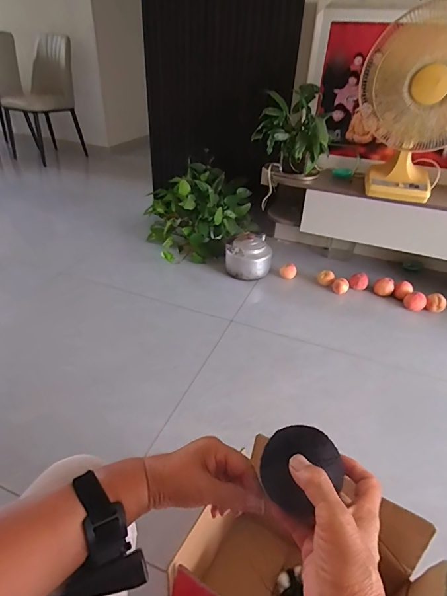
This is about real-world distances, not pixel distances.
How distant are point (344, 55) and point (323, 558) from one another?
171.6 cm

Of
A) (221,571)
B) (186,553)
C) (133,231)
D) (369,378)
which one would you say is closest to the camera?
(186,553)

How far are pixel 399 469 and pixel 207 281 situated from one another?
971mm

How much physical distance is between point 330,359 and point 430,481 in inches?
18.26

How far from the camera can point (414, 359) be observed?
1.270m

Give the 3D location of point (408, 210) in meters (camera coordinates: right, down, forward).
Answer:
(0.691, -0.328, 1.381)

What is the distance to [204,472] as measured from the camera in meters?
0.374

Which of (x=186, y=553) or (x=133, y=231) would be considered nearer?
(x=186, y=553)

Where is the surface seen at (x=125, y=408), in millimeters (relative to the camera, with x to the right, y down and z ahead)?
(-302, 340, 1135)

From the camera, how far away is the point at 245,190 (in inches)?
66.49

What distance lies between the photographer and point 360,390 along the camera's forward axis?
1160 millimetres

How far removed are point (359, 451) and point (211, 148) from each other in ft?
4.830

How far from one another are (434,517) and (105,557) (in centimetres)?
81.0

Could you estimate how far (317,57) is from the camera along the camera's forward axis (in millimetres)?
1517

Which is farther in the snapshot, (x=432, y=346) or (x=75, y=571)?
(x=432, y=346)

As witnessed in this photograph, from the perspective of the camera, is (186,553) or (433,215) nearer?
(186,553)

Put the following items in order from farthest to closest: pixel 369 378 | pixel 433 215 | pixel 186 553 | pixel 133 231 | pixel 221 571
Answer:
pixel 133 231 > pixel 433 215 > pixel 369 378 > pixel 221 571 > pixel 186 553

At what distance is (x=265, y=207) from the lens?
70.34 inches

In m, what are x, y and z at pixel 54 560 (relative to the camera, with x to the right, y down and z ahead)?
(-0.146, 0.228, 0.320)

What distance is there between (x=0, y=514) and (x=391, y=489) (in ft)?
2.850

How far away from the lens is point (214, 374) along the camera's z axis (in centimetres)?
114.5

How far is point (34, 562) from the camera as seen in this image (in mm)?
312

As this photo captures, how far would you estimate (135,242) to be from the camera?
1829 mm
